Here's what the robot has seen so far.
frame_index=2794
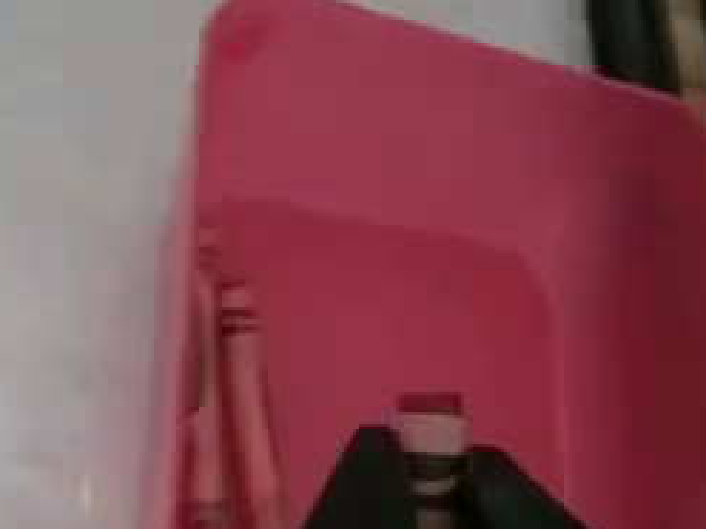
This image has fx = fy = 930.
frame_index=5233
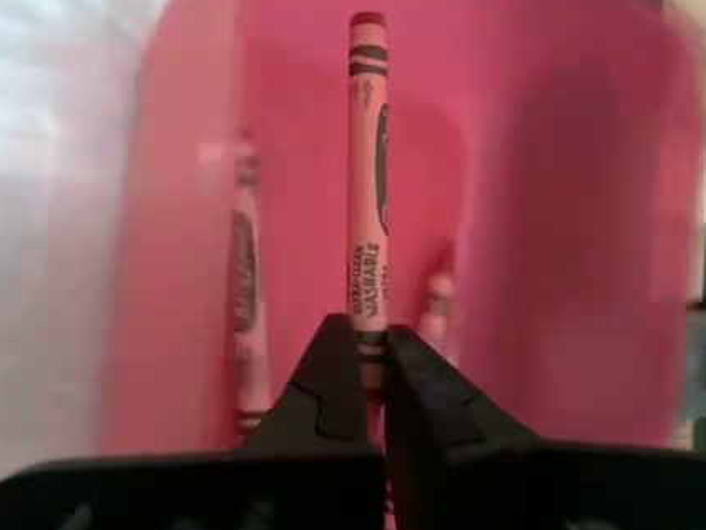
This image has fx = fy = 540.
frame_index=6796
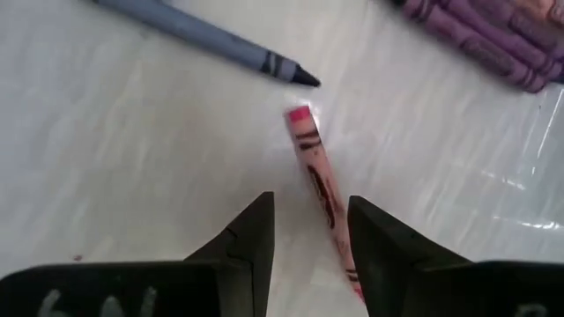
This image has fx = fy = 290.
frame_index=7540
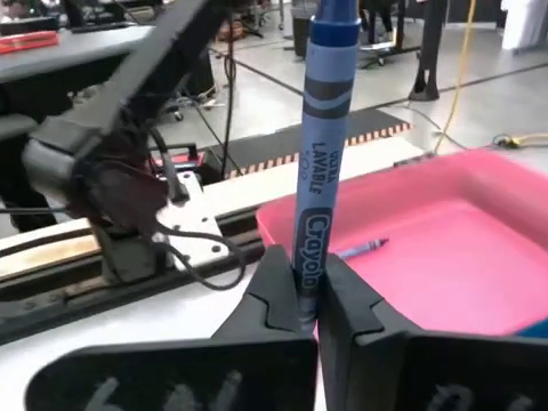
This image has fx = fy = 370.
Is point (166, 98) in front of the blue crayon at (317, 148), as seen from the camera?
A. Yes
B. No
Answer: B
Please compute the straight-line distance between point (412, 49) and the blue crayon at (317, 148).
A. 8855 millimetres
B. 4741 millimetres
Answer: B
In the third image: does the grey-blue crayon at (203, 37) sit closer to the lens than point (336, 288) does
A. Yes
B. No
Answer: A
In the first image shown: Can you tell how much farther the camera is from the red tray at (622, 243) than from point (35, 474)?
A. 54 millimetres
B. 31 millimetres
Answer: A
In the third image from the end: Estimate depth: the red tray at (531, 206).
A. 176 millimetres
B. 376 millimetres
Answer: A
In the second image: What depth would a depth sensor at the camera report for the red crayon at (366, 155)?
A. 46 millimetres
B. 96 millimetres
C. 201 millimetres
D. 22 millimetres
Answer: B
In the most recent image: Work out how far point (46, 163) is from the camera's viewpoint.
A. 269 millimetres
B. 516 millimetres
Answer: A
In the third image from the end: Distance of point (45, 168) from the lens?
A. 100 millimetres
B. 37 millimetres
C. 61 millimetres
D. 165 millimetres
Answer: A
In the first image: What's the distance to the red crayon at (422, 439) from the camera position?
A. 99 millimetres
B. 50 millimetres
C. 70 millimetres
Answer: A
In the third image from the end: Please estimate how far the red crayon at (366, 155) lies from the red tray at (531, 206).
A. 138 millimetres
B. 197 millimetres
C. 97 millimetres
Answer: C
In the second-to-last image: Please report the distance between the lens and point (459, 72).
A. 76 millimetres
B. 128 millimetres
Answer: B
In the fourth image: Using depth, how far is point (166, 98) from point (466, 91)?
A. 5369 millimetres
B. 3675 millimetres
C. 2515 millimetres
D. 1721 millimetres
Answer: B
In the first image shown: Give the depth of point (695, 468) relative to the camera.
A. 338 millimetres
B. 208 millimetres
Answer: B
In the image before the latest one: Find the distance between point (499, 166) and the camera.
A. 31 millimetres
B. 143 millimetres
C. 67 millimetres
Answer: B
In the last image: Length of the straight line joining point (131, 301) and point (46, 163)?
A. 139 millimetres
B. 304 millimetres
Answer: A
